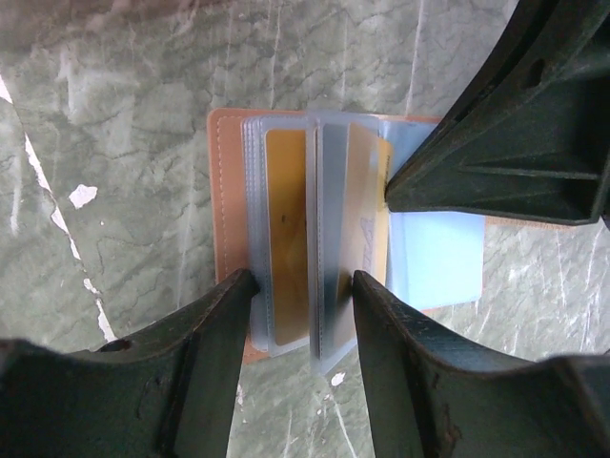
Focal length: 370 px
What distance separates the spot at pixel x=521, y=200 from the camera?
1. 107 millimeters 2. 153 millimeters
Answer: 2. 153 millimeters
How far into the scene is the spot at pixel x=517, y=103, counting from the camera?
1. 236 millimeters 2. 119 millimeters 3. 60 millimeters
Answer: 2. 119 millimeters
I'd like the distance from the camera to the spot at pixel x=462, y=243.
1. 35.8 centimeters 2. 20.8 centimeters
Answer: 2. 20.8 centimeters
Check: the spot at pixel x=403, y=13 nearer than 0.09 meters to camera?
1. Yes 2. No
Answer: 2. No
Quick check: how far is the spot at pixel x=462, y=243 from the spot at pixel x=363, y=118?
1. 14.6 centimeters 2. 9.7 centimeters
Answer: 2. 9.7 centimeters
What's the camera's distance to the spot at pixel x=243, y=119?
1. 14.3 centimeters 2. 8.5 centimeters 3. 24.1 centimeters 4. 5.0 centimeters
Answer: 1. 14.3 centimeters
